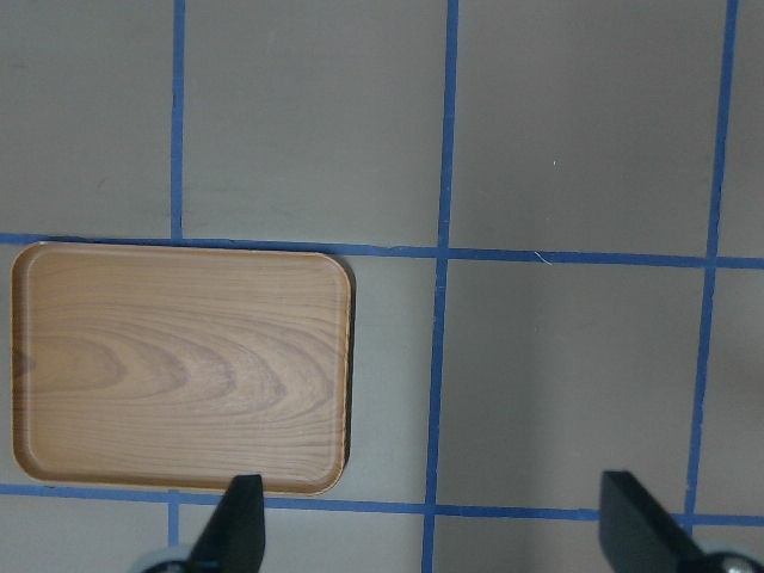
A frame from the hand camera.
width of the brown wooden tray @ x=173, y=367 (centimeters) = 31
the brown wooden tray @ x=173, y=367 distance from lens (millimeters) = 514
